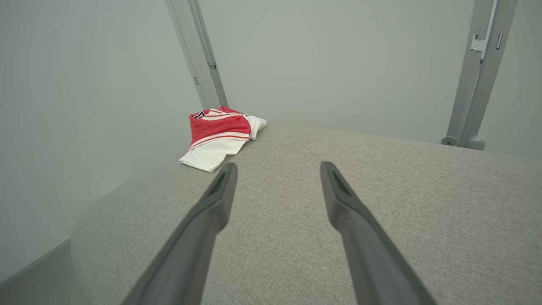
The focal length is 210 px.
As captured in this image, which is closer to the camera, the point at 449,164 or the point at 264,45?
the point at 449,164

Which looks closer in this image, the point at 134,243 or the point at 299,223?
the point at 299,223

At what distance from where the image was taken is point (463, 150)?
0.315 meters

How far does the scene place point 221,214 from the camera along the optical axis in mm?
85

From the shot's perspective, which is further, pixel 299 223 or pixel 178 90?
pixel 178 90

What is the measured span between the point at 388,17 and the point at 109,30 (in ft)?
2.731

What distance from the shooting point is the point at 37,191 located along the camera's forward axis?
0.589 meters

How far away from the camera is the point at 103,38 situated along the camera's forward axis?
2.130 ft

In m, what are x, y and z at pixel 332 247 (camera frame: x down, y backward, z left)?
(0.099, -0.215, -0.064)

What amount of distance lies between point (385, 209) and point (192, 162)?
0.341 metres

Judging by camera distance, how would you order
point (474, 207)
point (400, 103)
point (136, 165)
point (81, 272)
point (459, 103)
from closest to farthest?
point (474, 207)
point (81, 272)
point (459, 103)
point (400, 103)
point (136, 165)

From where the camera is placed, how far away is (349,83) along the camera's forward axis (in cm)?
63.0

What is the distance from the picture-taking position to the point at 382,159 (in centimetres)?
32.7

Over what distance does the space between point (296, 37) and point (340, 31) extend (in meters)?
0.148

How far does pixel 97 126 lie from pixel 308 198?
754 mm

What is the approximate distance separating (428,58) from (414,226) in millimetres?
465

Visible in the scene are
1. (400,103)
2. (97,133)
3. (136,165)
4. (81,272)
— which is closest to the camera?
(81,272)

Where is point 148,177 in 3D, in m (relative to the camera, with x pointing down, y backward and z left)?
(0.054, -0.423, 0.249)

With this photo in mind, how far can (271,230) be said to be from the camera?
0.811 feet

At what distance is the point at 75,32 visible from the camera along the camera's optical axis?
1.945ft

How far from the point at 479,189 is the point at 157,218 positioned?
42.9 centimetres

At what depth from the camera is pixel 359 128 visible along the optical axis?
0.668 meters

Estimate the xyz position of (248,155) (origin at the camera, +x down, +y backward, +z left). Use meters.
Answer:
(0.008, -0.411, 0.042)
